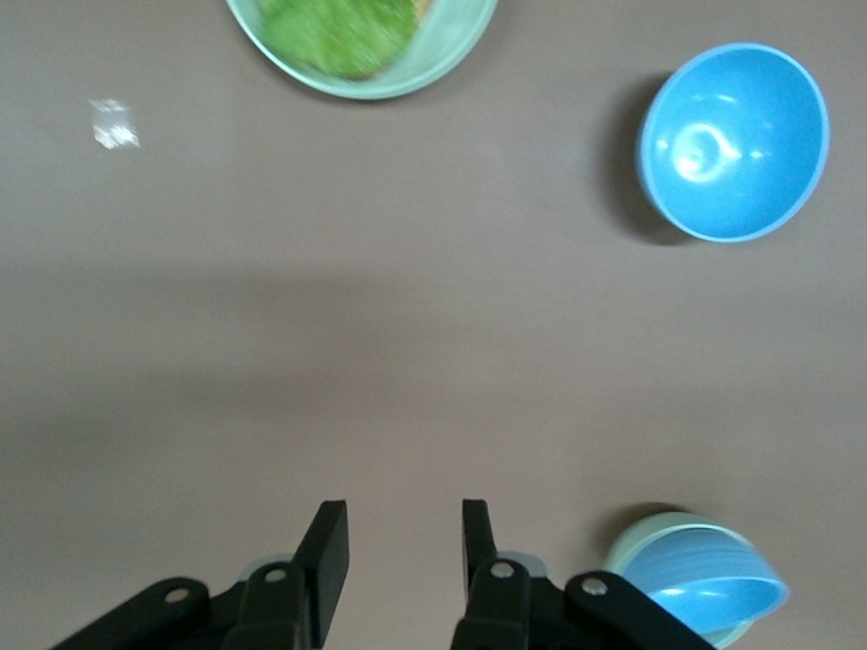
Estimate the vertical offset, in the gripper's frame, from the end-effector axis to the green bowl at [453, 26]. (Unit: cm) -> Up: 26 centimetres.
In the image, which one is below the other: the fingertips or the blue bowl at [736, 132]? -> The fingertips.
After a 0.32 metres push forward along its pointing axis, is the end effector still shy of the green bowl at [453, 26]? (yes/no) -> No.
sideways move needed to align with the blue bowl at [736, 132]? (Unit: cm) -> Right: 24 centimetres.
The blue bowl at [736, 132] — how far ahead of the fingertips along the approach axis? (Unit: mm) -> 258 millimetres.
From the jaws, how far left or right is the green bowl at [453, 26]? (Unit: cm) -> Right: 2 centimetres.
